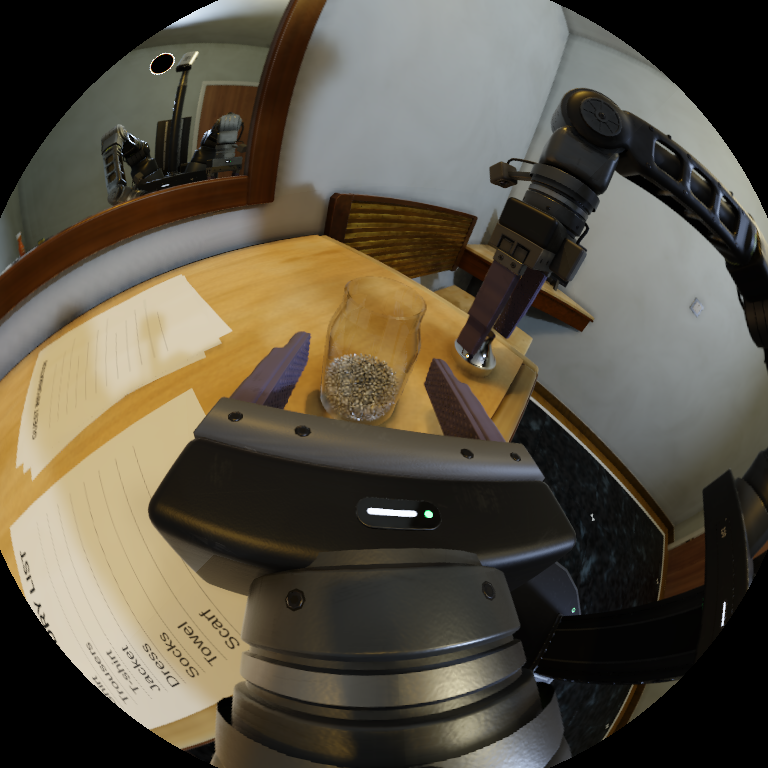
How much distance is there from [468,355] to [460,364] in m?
0.014

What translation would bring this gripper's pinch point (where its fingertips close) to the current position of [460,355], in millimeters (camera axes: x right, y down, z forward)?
(98, -15, 95)

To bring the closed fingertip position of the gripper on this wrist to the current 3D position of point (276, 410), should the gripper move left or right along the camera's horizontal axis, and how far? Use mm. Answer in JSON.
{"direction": "left", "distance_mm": 22}

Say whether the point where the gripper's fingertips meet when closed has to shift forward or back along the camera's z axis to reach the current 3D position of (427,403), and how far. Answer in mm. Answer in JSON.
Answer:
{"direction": "forward", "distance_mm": 50}

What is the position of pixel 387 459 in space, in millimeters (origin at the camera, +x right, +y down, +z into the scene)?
(1, 20, 65)

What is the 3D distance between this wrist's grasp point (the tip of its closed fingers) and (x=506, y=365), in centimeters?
22.1

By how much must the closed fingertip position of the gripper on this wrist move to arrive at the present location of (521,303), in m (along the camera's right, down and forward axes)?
(0.174, -0.078, 0.074)

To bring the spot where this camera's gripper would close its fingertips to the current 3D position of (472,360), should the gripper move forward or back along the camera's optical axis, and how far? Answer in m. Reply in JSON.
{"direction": "forward", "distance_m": 0.091}

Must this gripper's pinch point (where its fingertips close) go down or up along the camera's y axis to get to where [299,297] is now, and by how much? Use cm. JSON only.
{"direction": "up", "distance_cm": 9.4}

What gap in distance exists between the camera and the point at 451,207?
815 millimetres

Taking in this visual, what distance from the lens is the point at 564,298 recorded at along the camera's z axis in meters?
1.089

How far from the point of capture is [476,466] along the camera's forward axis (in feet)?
0.230

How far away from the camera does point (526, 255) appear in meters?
0.160

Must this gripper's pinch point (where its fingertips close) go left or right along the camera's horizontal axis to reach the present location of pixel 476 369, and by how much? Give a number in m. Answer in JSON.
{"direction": "right", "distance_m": 0.116}

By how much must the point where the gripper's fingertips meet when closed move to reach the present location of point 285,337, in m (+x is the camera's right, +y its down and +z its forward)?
(-0.092, -0.031, 0.062)

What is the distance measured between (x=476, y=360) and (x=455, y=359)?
0.026 meters

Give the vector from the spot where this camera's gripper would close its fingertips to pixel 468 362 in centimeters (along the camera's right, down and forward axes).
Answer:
(10.6, -0.7, 9.0)

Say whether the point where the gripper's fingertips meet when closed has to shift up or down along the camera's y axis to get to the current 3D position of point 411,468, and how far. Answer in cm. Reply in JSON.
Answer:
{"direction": "down", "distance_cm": 4.0}

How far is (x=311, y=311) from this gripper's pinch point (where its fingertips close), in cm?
14.6

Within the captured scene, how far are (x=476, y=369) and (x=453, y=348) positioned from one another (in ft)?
0.126
